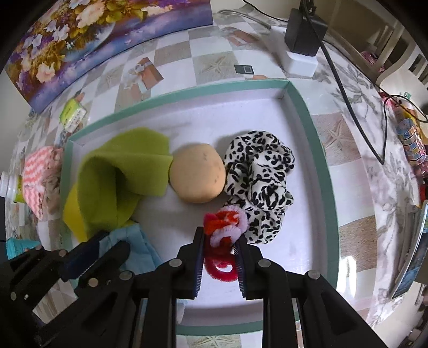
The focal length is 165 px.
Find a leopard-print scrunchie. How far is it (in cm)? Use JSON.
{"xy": [259, 174], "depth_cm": 11.0}
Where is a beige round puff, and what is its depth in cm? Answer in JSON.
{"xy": [197, 173], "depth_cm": 13.0}
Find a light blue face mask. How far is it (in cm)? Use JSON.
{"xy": [137, 241], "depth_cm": 11.6}
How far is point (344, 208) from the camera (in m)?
0.14
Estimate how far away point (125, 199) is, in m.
0.14
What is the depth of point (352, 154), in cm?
14.4
